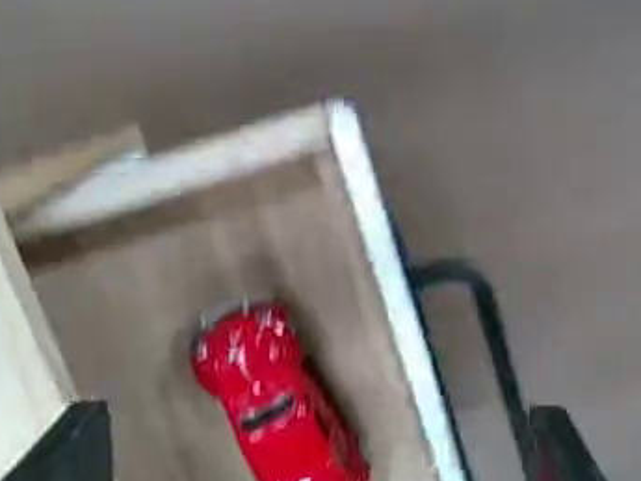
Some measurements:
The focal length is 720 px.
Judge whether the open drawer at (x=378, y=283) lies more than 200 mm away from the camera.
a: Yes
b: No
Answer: a
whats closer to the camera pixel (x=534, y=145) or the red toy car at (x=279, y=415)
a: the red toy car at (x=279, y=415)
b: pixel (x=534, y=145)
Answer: a
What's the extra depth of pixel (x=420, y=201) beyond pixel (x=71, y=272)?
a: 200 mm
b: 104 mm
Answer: b
